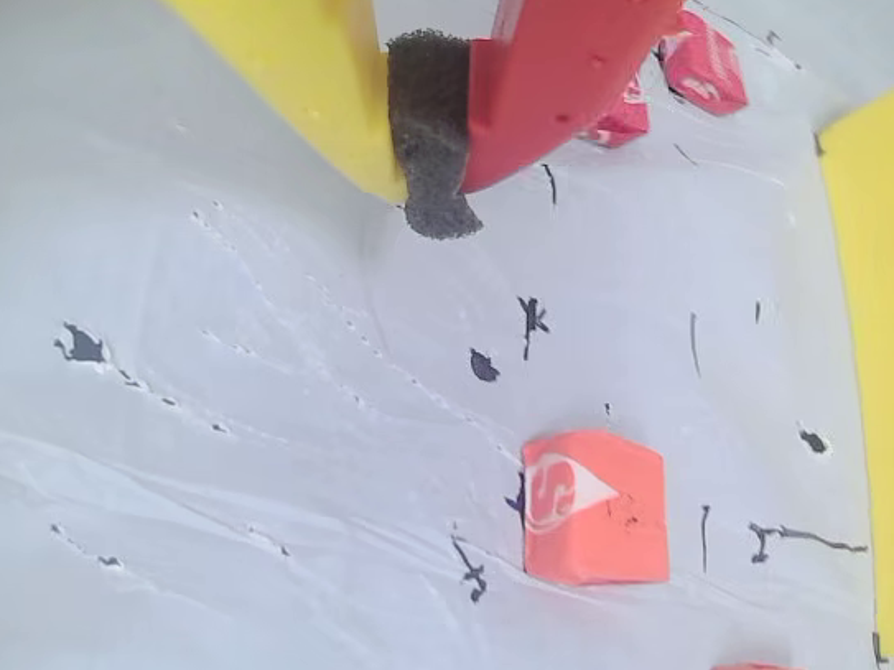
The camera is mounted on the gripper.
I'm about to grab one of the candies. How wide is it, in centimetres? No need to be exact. 10 cm
